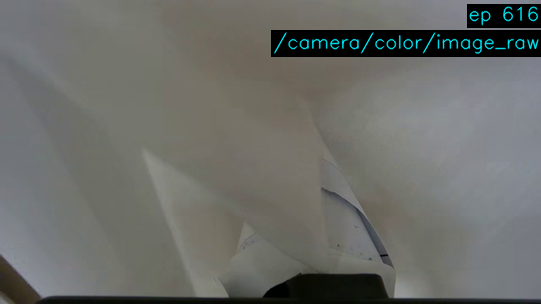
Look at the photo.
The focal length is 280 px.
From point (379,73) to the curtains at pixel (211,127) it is 9.6 centimetres.
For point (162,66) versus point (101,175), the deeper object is point (101,175).
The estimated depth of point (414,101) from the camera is 14.8 centimetres.
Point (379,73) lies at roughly 14.5 centimetres from the camera.
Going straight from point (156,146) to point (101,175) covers 4.5 centimetres.
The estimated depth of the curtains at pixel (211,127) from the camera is 15.7 centimetres.
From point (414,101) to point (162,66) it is 13.8 centimetres.
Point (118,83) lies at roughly 15.4 centimetres from the camera.
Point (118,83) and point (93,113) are 2.8 centimetres apart.
